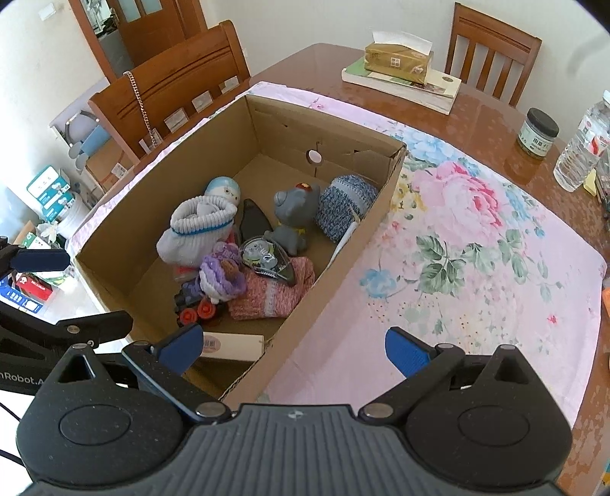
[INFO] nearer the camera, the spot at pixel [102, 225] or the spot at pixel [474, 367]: spot at pixel [474, 367]
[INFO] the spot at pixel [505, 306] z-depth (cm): 27
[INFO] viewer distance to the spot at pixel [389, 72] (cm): 46
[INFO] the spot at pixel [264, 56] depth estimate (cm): 153
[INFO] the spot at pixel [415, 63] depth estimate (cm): 41
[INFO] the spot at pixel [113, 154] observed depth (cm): 131
